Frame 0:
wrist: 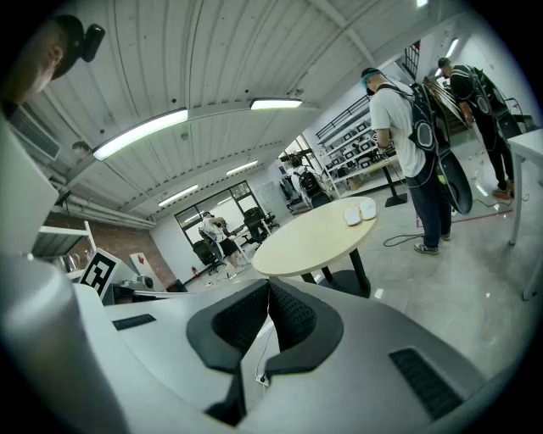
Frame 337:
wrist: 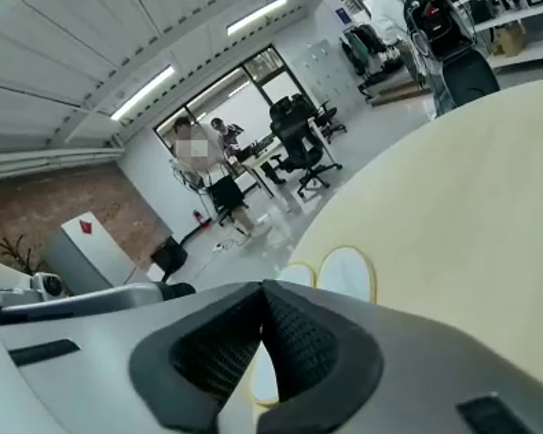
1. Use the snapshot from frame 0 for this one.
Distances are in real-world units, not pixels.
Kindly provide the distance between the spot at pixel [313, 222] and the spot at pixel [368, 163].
296 centimetres.
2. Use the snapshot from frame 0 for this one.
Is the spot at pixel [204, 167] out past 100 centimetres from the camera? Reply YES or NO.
YES.
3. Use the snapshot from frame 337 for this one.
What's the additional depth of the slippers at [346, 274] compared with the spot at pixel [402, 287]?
9 centimetres.
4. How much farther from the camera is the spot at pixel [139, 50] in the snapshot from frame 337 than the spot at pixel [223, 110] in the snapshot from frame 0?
26 centimetres.
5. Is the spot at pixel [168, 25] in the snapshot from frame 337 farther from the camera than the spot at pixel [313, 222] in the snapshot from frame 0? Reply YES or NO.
YES.
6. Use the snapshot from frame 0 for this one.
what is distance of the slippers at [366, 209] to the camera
64 centimetres.
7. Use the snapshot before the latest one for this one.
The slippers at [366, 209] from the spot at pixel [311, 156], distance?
931 centimetres.
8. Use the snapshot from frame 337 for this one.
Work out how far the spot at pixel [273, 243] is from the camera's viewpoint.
233 centimetres.
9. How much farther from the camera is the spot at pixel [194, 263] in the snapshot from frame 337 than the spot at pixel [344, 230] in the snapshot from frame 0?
271 centimetres.
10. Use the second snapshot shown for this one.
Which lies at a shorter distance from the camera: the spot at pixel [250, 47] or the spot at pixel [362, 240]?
The spot at pixel [362, 240].
